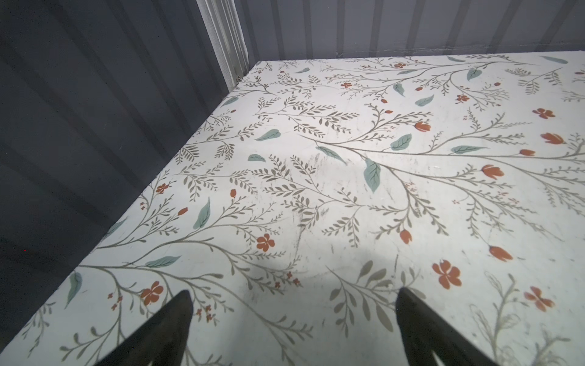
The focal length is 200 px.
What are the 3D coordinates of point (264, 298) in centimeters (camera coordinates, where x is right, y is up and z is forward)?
(-1.9, -7.4, 14.1)

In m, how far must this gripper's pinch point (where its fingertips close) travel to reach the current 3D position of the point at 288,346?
0.050

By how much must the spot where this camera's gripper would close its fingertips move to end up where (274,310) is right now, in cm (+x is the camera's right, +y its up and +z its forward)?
(-1.2, -2.9, 4.0)

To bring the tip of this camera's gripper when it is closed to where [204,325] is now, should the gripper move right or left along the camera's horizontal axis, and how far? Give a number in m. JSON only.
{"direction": "left", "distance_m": 0.058}

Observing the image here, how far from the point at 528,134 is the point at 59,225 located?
47.6cm

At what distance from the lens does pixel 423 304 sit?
0.267ft

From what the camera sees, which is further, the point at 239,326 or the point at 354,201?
the point at 354,201

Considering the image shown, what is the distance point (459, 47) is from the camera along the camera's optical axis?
12.43 inches

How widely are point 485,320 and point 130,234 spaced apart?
27.3cm

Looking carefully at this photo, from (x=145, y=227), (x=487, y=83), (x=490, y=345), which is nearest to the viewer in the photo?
(x=490, y=345)

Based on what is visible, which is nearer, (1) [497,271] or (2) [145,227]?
(1) [497,271]

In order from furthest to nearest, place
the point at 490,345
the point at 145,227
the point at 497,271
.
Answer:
the point at 145,227 > the point at 497,271 > the point at 490,345

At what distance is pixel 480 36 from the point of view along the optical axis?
300 millimetres

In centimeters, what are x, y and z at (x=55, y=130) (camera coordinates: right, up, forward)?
(-23.3, 4.8, 20.2)

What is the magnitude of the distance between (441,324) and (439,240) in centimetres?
9.4

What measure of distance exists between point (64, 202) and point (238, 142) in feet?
0.619

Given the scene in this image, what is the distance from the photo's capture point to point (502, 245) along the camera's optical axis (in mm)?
140

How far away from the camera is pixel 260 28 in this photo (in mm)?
385

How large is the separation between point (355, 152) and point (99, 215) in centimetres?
30.6

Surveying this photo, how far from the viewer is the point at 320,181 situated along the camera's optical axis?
19.8 cm

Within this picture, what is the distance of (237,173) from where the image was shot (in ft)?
0.726

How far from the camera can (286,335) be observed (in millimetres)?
127

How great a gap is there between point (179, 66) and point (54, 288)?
304 mm

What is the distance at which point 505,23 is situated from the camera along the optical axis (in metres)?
0.285

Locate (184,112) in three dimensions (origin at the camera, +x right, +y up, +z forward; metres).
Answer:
(-0.179, 0.109, 0.342)

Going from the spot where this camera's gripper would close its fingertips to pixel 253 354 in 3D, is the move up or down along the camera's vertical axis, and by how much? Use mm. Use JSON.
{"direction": "down", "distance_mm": 46}
